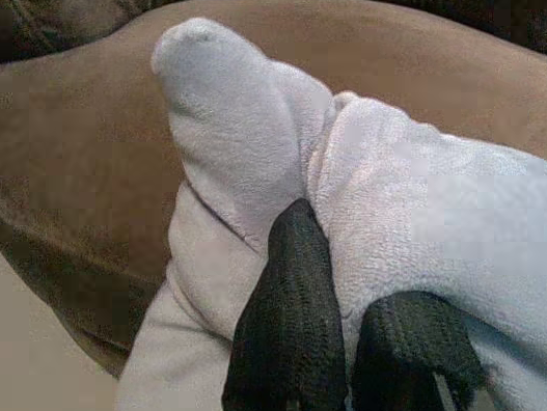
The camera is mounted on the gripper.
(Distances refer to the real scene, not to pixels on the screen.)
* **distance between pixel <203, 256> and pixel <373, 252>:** 5.9 cm
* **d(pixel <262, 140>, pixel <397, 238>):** 4.6 cm
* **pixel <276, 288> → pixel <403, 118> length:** 6.8 cm
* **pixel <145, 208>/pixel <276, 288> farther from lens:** pixel <145, 208>
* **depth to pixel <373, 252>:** 6.6 cm
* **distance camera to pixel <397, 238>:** 6.6 cm
